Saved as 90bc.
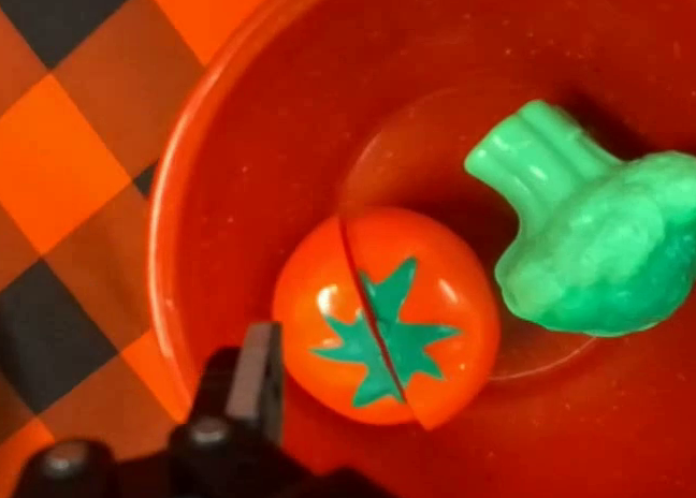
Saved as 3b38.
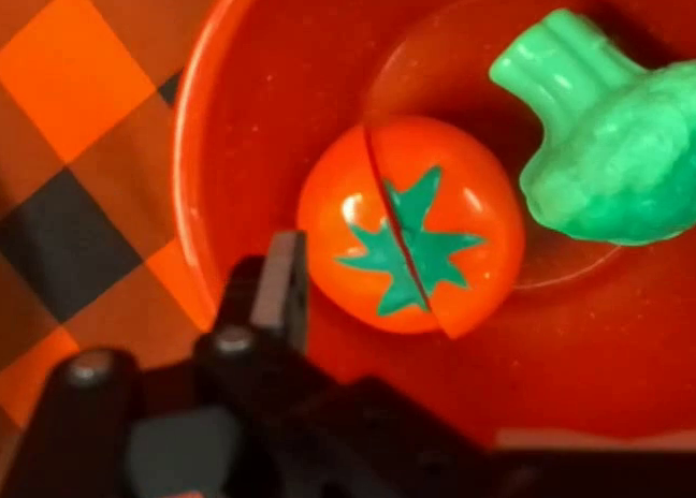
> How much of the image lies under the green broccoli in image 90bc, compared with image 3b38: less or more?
less
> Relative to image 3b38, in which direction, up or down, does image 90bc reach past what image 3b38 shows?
up
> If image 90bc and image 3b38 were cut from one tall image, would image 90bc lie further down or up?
up
